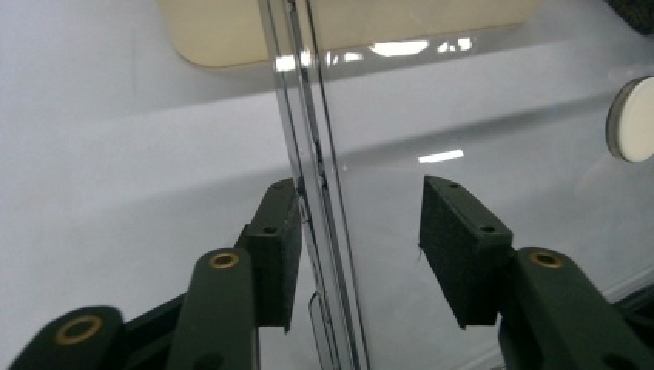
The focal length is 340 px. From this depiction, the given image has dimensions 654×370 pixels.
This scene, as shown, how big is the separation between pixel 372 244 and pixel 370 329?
4.0cm

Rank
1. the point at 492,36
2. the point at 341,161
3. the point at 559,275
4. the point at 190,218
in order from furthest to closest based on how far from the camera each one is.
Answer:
the point at 492,36 → the point at 341,161 → the point at 190,218 → the point at 559,275

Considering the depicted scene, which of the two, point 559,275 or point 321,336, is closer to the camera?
point 559,275

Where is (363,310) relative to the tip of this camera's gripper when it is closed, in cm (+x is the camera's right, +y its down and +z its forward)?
(0.6, 4.7, 3.2)

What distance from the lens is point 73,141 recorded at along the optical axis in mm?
163

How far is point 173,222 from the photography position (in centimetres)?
15.3

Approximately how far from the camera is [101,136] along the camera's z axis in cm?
16.7

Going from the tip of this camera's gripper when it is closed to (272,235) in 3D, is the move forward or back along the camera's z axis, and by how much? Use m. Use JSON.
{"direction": "back", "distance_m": 0.040}

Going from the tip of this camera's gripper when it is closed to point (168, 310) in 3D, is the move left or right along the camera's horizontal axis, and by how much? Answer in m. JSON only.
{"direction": "left", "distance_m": 0.041}

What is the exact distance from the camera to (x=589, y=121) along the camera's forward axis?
0.768 feet

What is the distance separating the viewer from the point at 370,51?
0.733 feet

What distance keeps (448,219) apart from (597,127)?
222mm

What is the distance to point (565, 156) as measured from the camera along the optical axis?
0.214 m

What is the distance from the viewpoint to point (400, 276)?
0.527 ft

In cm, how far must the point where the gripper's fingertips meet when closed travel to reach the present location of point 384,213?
6.5

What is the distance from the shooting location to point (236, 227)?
0.157 metres

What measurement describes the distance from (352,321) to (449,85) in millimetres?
167

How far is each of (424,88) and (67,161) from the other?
205mm

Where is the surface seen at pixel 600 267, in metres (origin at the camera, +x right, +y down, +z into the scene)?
(0.150, 0.045, 0.182)

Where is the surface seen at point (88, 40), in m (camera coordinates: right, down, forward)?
(-0.138, -0.084, 0.192)

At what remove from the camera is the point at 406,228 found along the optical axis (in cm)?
17.3

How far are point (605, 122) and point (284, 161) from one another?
9.03 inches

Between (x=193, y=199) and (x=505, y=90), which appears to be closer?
(x=193, y=199)

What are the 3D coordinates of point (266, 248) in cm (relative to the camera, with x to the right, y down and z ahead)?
(-1.3, 1.4, 7.3)

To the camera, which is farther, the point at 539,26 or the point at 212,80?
the point at 539,26

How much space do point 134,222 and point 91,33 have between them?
0.126 meters

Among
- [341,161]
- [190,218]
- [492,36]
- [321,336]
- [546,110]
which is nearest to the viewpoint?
[321,336]
